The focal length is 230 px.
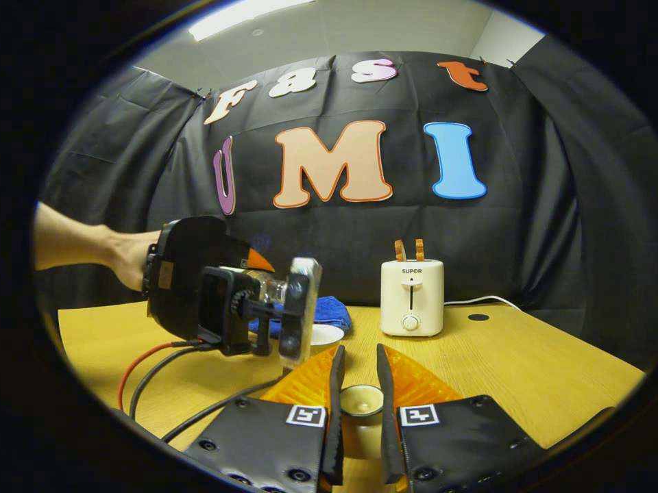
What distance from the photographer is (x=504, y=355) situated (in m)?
0.23

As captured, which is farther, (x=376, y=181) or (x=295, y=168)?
(x=295, y=168)

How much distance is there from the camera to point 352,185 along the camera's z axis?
63.8 centimetres

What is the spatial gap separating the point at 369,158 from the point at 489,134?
1.429 ft

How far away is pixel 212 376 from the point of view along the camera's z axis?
0.791 feet

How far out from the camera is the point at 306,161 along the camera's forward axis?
67.2 cm

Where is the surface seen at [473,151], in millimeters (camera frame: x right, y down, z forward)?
(439, -350, 515)

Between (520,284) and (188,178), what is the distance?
57.65 inches

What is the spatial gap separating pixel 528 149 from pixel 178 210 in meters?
1.46

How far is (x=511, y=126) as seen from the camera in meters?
0.45

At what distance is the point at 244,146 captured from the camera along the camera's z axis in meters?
0.77

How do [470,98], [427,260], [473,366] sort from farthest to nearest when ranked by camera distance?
[470,98] > [427,260] > [473,366]

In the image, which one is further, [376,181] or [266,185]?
[266,185]

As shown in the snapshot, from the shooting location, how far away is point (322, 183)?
660mm

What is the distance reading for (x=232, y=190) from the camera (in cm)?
68.6

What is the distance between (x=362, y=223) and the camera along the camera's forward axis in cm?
64.2

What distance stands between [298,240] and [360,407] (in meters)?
0.66

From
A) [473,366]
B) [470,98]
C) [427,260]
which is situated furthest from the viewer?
[470,98]

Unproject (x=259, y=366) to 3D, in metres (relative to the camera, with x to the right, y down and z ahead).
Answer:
(-0.122, 0.216, 0.293)

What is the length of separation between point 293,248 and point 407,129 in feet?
1.93

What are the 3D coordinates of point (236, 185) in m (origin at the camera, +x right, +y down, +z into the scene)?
(-0.368, -0.264, 0.771)

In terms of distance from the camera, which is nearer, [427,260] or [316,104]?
[427,260]

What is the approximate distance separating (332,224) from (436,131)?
490 mm
